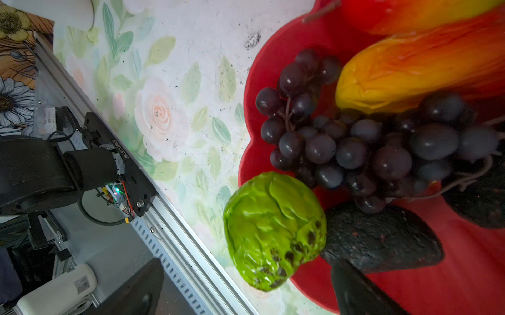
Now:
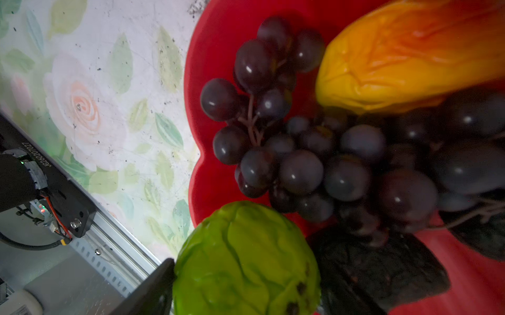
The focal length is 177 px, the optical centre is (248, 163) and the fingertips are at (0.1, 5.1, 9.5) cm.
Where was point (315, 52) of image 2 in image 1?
[334, 70]
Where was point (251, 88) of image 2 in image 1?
[289, 93]
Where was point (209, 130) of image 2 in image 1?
[257, 123]
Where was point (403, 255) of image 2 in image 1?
[399, 223]
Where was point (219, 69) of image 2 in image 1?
[268, 82]
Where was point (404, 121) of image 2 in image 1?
[400, 117]
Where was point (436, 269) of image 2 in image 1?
[429, 239]
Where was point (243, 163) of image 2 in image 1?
[281, 140]
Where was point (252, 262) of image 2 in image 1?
[287, 206]
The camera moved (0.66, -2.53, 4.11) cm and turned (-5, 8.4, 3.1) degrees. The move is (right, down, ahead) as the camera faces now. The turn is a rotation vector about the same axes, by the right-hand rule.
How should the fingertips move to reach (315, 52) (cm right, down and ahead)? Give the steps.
Match in image 1: (334, 70)
Lens distortion: small
Without the rotation = (334, 70) rotated by (5, -8.4, -3.1) degrees = (302, 51)
Disparity in x = 302 - 315 = -13 px
Pixels from centre = 302 - 248 = 54 px
Depth = (focal length * move right - pixels from centre * move ahead) / disparity = (177 * 0.66 - 54 * 4.11) / (-13) = (116.82 - 221.94) / (-13) = -105.12 / (-13) = 8.1 cm
Right of the camera: about 3.1 cm
Down from the camera: about -4.8 cm
Offset = (right, down, depth) - fingertips = (3.1, -4.8, 8.1) - (0.1, 5.1, 9.5) = (3.0, -9.9, -1.4) cm
Is that point where the fingertips would close? no
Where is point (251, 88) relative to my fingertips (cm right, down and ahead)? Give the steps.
Match in image 1: (289, 93)
Lens distortion: small, but non-square pixels can throw off triangulation
Estimated depth: about 7.8 cm
Right of the camera: about 0.2 cm
Down from the camera: about -3.1 cm
Offset = (right, down, depth) - fingertips = (0.2, -3.1, 7.8) - (0.1, 5.1, 9.5) = (0.1, -8.2, -1.7) cm
Is that point where the fingertips would close? no
